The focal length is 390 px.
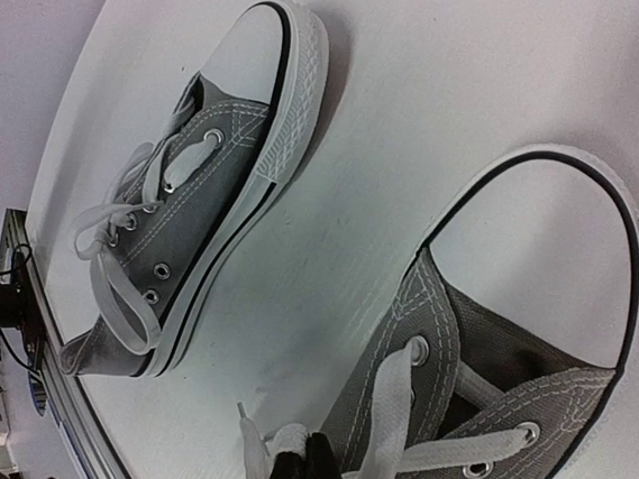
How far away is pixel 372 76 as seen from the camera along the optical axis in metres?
0.179

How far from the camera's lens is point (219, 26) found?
0.257 m

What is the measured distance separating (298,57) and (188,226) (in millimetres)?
96

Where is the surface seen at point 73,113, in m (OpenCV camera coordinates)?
(-0.329, -0.173, 0.432)

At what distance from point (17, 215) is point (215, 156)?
603 mm

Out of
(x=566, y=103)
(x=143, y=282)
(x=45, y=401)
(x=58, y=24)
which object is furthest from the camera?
(x=58, y=24)

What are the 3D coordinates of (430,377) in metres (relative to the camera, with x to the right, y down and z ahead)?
(0.033, 0.040, 0.106)

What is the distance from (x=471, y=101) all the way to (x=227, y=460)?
9.37 inches

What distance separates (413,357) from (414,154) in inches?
3.57

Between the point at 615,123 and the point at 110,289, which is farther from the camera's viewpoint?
the point at 110,289

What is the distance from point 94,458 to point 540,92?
1.482ft

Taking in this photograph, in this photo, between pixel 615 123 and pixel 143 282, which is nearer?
pixel 615 123

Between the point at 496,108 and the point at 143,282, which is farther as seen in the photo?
the point at 143,282

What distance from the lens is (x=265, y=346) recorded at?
20.0cm

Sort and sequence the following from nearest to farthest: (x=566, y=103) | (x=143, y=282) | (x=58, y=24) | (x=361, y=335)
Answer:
(x=566, y=103) → (x=361, y=335) → (x=143, y=282) → (x=58, y=24)

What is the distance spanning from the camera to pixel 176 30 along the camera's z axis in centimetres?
29.4

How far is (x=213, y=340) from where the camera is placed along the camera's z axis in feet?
0.732

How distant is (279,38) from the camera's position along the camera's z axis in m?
0.162

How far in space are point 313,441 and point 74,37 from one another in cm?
62.7

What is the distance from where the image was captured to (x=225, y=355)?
21.6cm

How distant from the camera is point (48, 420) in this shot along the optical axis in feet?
1.268

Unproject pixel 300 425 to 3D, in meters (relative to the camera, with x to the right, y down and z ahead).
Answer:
(-0.009, 0.094, 0.180)

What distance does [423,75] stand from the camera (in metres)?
0.163
